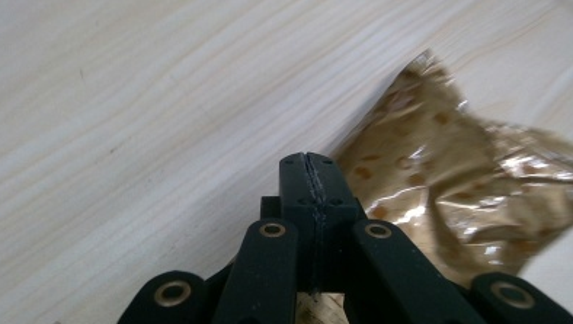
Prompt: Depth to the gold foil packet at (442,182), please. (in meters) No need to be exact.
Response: That's 0.13 m.

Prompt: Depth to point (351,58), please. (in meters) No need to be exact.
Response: That's 0.17 m.

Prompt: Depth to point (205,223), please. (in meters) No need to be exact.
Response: That's 0.15 m.

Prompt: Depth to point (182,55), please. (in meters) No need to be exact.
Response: That's 0.18 m.

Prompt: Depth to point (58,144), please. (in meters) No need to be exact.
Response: That's 0.16 m.

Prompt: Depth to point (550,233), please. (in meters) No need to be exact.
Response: That's 0.12 m.

